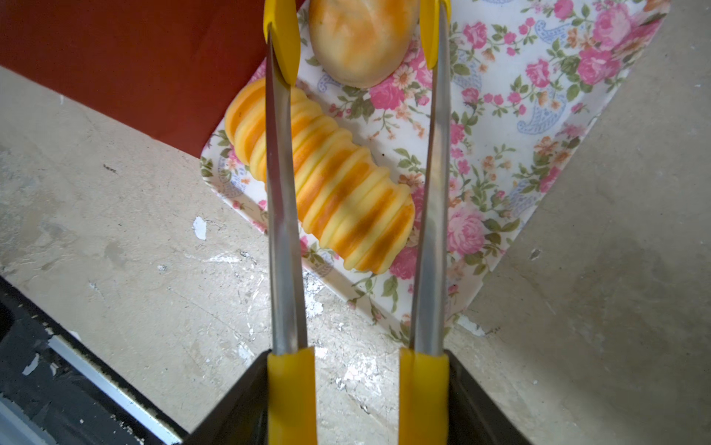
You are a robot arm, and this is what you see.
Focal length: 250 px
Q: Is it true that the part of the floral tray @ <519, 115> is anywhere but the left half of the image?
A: Yes
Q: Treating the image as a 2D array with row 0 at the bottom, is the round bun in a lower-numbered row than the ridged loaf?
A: No
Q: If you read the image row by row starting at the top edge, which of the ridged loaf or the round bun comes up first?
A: The round bun
